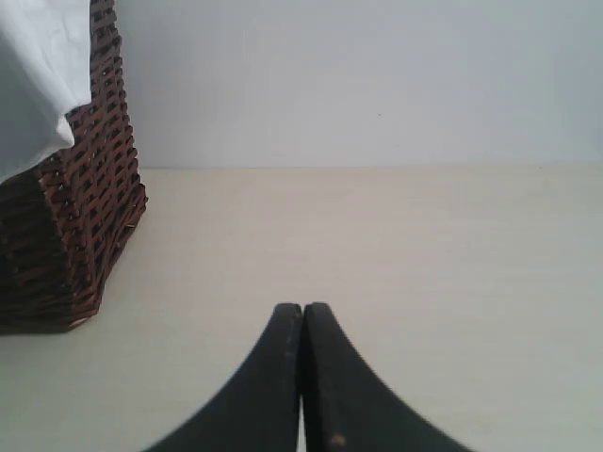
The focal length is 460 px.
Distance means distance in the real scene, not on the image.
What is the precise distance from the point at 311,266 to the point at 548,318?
206mm

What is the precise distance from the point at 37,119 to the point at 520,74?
1.926ft

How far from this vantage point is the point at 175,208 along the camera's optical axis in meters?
0.549

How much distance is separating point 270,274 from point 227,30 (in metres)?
0.333

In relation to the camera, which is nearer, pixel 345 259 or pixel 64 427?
pixel 64 427

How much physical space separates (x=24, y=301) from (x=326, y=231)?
11.25 inches

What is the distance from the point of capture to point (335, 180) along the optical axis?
617mm

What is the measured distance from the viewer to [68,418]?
302 millimetres

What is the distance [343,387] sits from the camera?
0.078 metres

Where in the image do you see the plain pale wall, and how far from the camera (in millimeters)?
(378, 85), 630 millimeters

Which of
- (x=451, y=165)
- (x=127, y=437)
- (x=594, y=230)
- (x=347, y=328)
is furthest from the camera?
(x=451, y=165)

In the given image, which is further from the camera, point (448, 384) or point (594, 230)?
point (594, 230)

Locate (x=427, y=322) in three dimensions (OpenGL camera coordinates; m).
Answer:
(0.104, -0.095, -0.381)

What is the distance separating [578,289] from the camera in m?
0.419

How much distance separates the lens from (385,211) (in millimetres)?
544

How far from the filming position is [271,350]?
90 mm

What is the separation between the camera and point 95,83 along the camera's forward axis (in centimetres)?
39.9

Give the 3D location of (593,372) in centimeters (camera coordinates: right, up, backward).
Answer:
(21.0, -11.9, -33.6)
